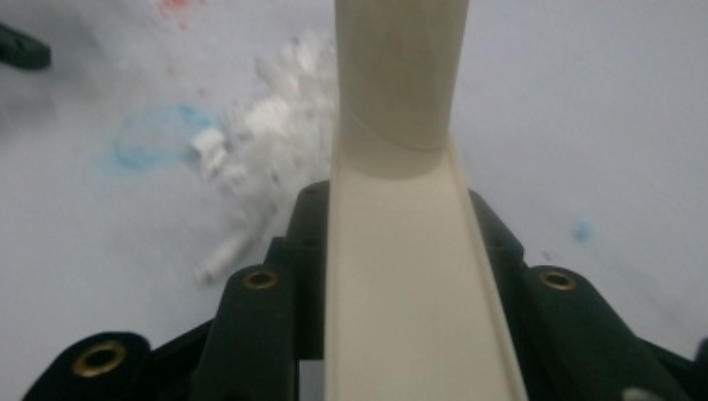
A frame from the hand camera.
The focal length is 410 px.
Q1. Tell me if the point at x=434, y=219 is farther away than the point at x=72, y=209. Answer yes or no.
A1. no

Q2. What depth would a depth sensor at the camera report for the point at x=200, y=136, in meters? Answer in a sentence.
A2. The z-distance from the camera to the point at x=200, y=136 is 0.211m.

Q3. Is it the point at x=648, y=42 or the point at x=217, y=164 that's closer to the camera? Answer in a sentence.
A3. Looking at the point at x=648, y=42 and the point at x=217, y=164, what sits nearer the lens is the point at x=217, y=164.

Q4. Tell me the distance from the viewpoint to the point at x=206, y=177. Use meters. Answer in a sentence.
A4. The point at x=206, y=177 sits 0.196m from the camera.

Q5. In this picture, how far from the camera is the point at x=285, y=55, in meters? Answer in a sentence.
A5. The camera sees the point at x=285, y=55 at a depth of 0.252m.

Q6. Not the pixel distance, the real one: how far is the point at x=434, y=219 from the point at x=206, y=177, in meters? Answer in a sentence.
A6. The actual distance between the point at x=434, y=219 and the point at x=206, y=177 is close to 0.142m.

